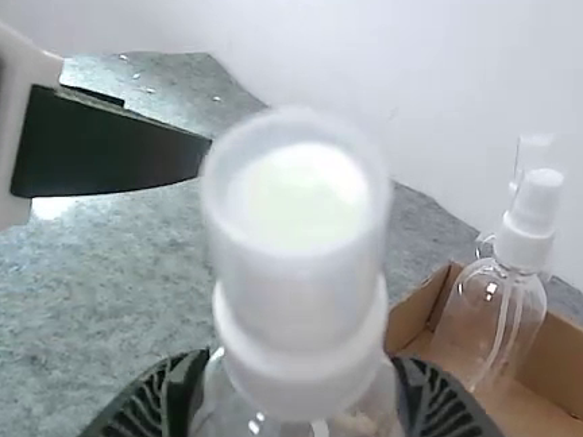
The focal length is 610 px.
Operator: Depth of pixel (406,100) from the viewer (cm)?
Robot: 55.8
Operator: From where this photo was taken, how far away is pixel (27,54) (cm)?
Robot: 13.5
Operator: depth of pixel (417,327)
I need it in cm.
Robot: 36.2
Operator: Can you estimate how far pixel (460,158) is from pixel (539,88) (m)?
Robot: 0.090
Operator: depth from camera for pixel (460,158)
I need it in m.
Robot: 0.529
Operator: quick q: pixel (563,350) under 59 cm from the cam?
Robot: yes
